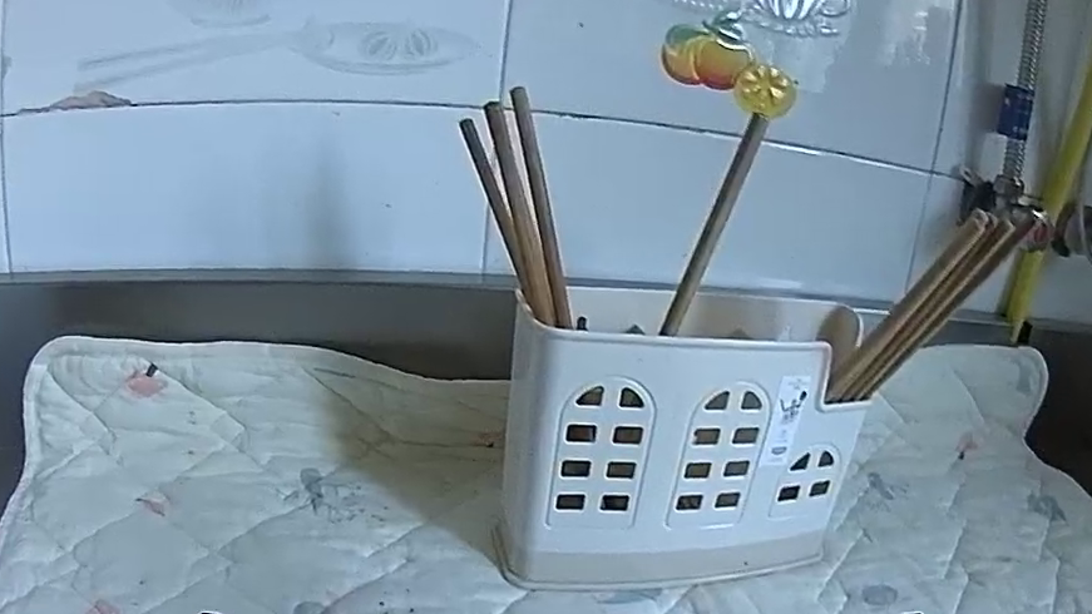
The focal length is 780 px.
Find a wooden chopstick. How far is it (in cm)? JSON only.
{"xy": [522, 109], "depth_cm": 31.1}
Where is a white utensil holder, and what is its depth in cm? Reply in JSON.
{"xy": [681, 459], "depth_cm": 37.4}
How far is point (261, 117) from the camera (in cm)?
42.1
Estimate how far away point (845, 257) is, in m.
0.545
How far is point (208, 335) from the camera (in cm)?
44.9
